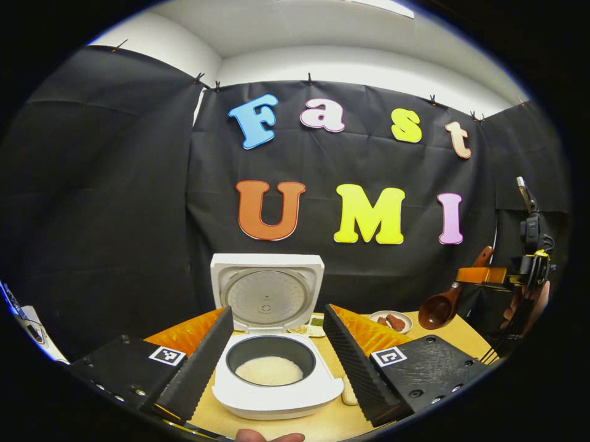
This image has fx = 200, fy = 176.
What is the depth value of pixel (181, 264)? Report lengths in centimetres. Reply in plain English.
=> From the lens, pixel (181, 264) is about 81.5cm away.
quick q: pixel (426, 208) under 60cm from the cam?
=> Nope
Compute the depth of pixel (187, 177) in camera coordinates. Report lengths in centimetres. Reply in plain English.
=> The distance from the camera to pixel (187, 177) is 87.1cm.
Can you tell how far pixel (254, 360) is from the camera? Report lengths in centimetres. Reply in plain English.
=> Pixel (254, 360) has a depth from the camera of 37.7cm.
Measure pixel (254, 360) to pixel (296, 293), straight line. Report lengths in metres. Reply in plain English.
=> Between pixel (254, 360) and pixel (296, 293), the distance is 0.252m.
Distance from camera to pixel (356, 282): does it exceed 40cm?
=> Yep
